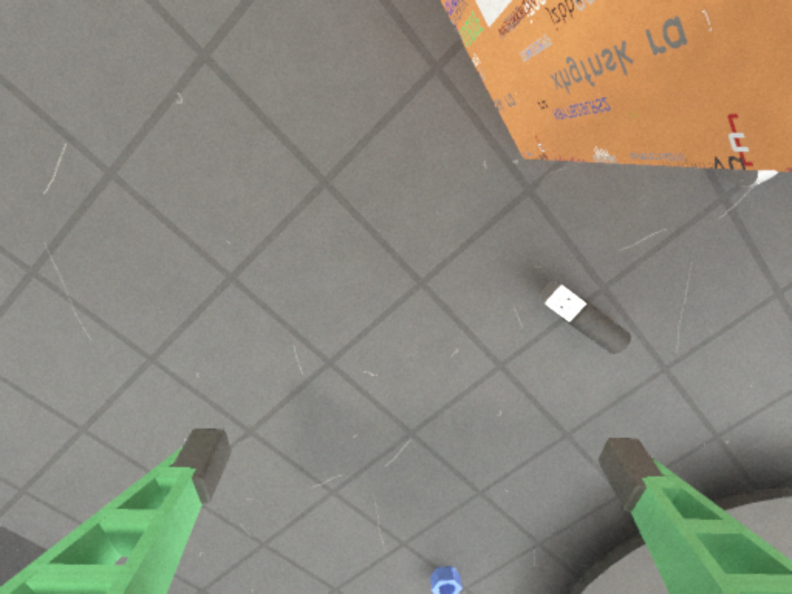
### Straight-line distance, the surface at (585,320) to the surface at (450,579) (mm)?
about 144 millimetres

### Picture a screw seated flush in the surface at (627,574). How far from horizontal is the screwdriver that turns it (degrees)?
about 90°

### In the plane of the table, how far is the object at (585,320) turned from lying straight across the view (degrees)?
about 35°

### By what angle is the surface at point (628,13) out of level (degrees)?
about 90°

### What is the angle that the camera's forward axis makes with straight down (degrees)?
about 21°

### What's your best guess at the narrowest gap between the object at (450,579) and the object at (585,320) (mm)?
about 133 millimetres

